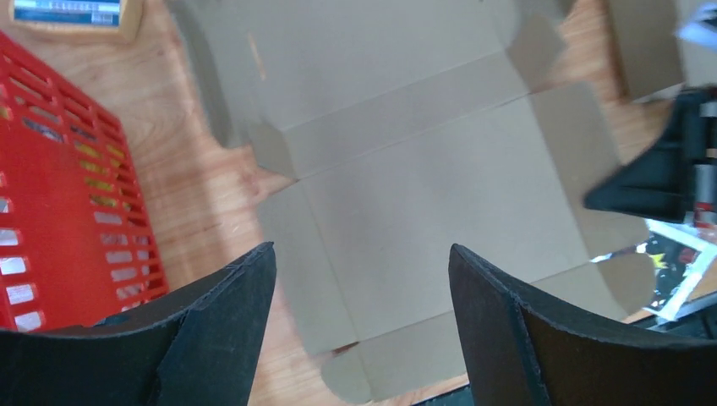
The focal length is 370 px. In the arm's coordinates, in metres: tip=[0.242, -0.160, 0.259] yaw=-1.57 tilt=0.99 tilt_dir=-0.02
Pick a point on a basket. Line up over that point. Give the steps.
Basket: pixel (80, 266)
Going straight down, the gripper lands at: (353, 244)
Gap right in the image: about -0.186 m
Gap up in the image: about -0.016 m
Image right, in the arm's axes = (cos(yaw), sin(yaw)) = (cos(-1.57), sin(-1.57)) = (0.001, -1.000)
Image up, in the arm's axes = (-sin(yaw), cos(yaw)) = (1.000, 0.001)
Move = gap right * image right + gap up * image up = -0.186 * (0.001, -1.000) + (-0.016) * (1.000, 0.001) = (-0.016, 0.186) m
Goal = tip + move = (0.242, -0.160) + (-0.016, 0.186) = (0.226, 0.026) m
Length of the move = sqrt((-0.016)^2 + 0.186^2) = 0.187 m
Lined up already (within 0.02 m)? 0.187 >= 0.02, so no
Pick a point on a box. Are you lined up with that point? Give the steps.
Box: pixel (436, 158)
Going straight down, the gripper lands at: (353, 244)
Gap right in the image: about 0.091 m
Gap up in the image: about 0.096 m
Image right, in the arm's axes = (cos(yaw), sin(yaw)) = (cos(-1.57), sin(-1.57)) = (0.001, -1.000)
Image up, in the arm's axes = (-sin(yaw), cos(yaw)) = (1.000, 0.001)
Move = gap right * image right + gap up * image up = 0.091 * (0.001, -1.000) + 0.096 * (1.000, 0.001) = (0.096, -0.091) m
Goal = tip + move = (0.242, -0.160) + (0.096, -0.091) = (0.338, -0.251) m
Length of the move = sqrt(0.096^2 + (-0.091)^2) = 0.132 m
Lined up (within 0.02 m)? 0.132 >= 0.02, so no
